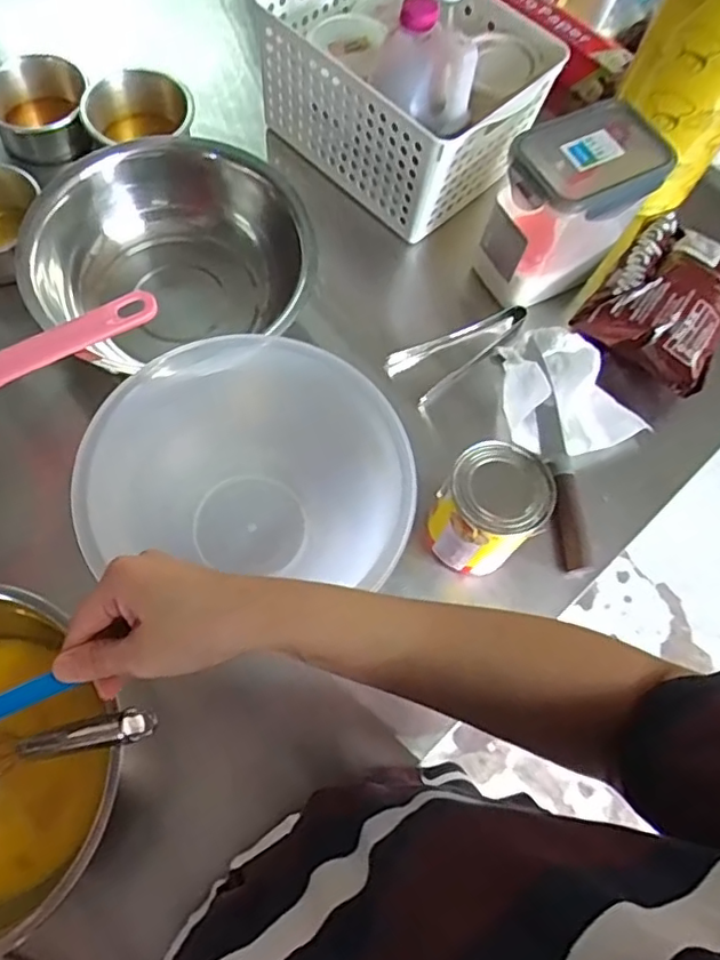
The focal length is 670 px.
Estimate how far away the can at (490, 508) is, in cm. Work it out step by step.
Edges: (527, 449), (453, 571)
Real span ≈ 11.0 cm
Span in the image = √((527 − 453)² + (571 − 449)²) = 143 px
Depth = focal length × real span / span in the image = 670 × 11.0 / 143 = 51.5 cm
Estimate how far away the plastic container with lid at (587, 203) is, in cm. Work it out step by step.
Edges: (631, 106), (486, 288)
Real span ≈ 21.6 cm
Span in the image = √((631 − 486)² + (288 − 106)²) = 233 px
Depth = focal length × real span / span in the image = 670 × 21.6 / 233 = 62.1 cm
